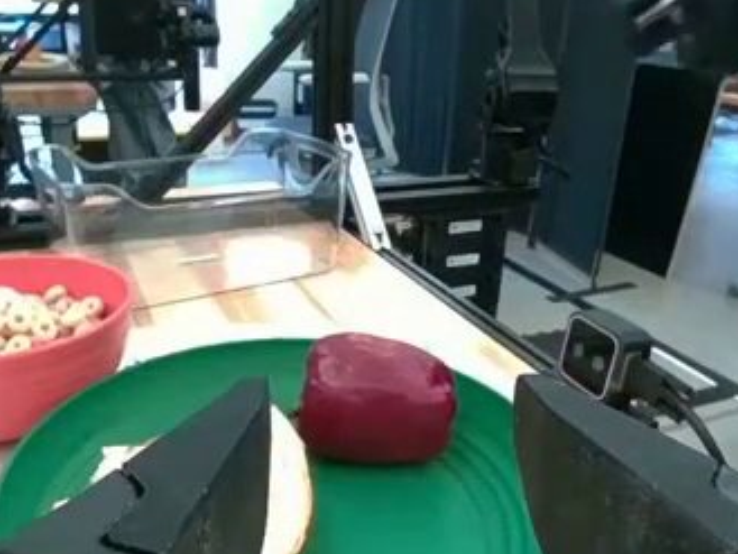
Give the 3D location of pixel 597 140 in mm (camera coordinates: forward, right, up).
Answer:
(3030, 928, 558)

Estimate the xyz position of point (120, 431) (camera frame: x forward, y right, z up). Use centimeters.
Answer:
(37.2, -13.1, -8.1)

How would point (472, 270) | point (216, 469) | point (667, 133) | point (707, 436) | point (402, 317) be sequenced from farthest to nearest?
point (667, 133) → point (472, 270) → point (402, 317) → point (707, 436) → point (216, 469)

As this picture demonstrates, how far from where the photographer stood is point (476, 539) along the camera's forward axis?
334 millimetres

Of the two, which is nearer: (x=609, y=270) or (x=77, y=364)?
(x=77, y=364)

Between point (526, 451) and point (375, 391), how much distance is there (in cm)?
24.7

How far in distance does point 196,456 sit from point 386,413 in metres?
0.276

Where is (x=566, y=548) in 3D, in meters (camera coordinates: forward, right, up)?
(0.089, 0.024, -0.033)

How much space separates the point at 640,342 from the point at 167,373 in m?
0.277

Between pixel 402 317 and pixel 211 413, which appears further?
pixel 402 317

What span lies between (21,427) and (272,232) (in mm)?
347

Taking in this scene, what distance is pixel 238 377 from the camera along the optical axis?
1.387ft

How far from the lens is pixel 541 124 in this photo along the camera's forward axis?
895mm

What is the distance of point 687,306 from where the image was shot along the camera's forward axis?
9.404 ft

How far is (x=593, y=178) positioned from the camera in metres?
3.068

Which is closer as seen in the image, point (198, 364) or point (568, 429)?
point (568, 429)

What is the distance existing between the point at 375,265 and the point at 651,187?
2750 millimetres

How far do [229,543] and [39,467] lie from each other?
29.0cm

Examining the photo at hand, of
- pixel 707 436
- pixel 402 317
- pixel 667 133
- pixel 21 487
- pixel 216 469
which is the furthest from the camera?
pixel 667 133

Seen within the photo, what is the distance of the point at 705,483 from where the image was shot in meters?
0.072

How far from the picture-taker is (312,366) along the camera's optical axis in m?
0.372

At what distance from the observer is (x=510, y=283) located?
9.922ft

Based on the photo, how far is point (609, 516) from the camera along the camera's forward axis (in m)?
0.078
